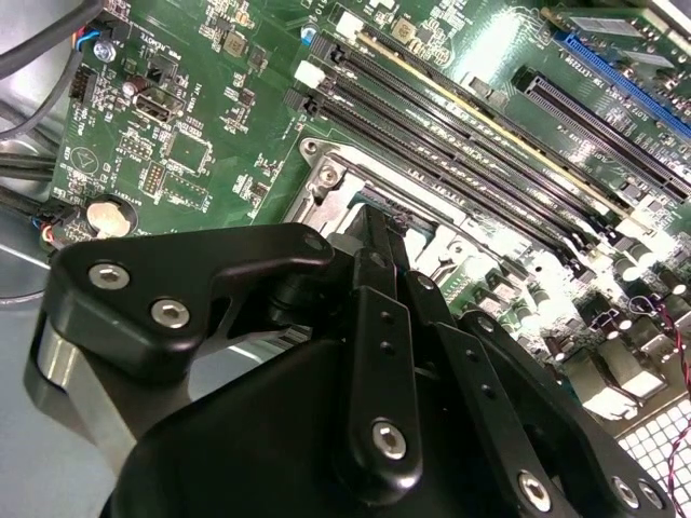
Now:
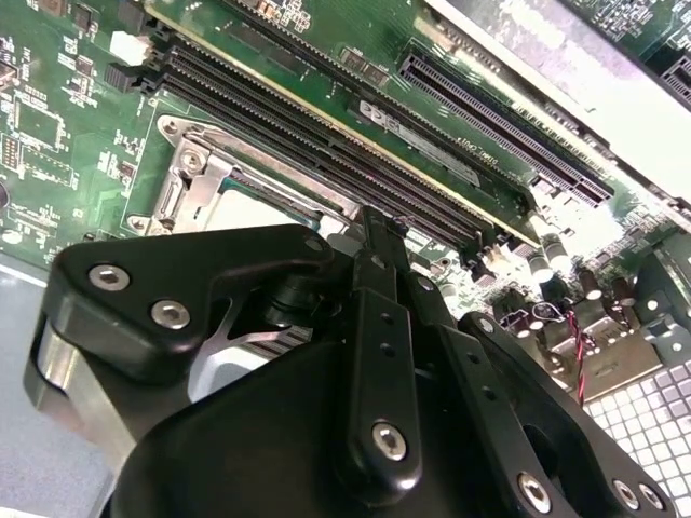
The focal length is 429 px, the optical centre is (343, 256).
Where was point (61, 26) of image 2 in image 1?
[235, 64]
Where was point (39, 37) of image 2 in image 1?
[213, 74]
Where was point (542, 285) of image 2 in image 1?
[629, 284]
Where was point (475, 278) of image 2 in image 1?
[578, 276]
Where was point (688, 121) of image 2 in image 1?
out of view
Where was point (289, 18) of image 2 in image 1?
[431, 54]
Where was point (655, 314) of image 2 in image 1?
out of view
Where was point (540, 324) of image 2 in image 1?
[629, 323]
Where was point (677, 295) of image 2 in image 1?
out of view
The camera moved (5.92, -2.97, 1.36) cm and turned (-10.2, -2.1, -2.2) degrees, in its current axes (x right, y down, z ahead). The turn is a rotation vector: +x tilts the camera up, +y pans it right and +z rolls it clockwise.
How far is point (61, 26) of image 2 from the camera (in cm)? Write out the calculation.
In image 1: (235, 64)
Lens distortion: small
Without the rotation = (235, 64) rotated by (10.2, 2.1, 2.2) degrees = (251, -39)
Shift in x = 251 - 61 = 190 px
Pixels from centre = 251 - 343 = -92 px
Depth = (focal length × move right - pixels from centre × move ahead) / shift = (429 × 5.92 - (-92) × 1.36) / 190 = (2539.68 - (-125.12)) / 190 = 2664.8 / 190 = 14.0 cm
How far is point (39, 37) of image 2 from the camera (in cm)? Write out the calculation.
In image 1: (213, 74)
Lens distortion: small
Without the rotation = (213, 74) rotated by (10.2, 2.1, 2.2) degrees = (227, -27)
Shift in x = 227 - 39 = 188 px
Pixels from centre = 227 - 343 = -116 px
Depth = (focal length × move right - pixels from centre × move ahead) / shift = (429 × 5.92 - (-116) × 1.36) / 188 = (2539.68 - (-157.76)) / 188 = 2697.44 / 188 = 14.3 cm
